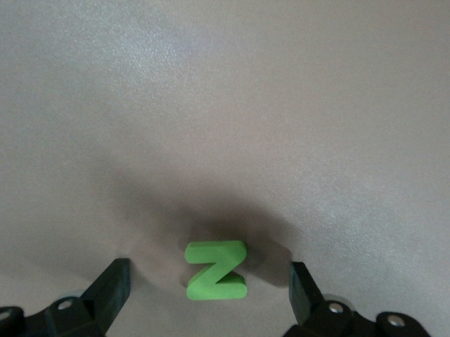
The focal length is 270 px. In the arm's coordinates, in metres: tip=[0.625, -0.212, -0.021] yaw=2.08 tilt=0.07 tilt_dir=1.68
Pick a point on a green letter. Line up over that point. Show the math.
Green letter: at (213, 283)
Spot straight below the gripper: (210, 274)
Gap right in the picture ≈ 0.002 m
Gap up in the picture ≈ 0.006 m, after correcting for the viewing angle (in raw pixels, the point is below the landing spot)
Picture right, in the arm's axes = (cos(yaw), sin(yaw)) = (cos(2.08), sin(2.08)) = (-0.487, 0.873)
Picture up, in the arm's axes = (-sin(yaw), cos(yaw)) = (-0.873, -0.487)
Move = gap right × picture right + gap up × picture up = 0.002 × (-0.487, 0.873) + 0.006 × (-0.873, -0.487) = (-0.006, -0.001) m
New position = tip + move = (0.625, -0.212) + (-0.006, -0.001) = (0.619, -0.213) m
Distance to move = √((-0.006)² + (-0.001)²) = 0.006 m
Already lined up (within 0.02 m)? 0.006 < 0.02, so yes
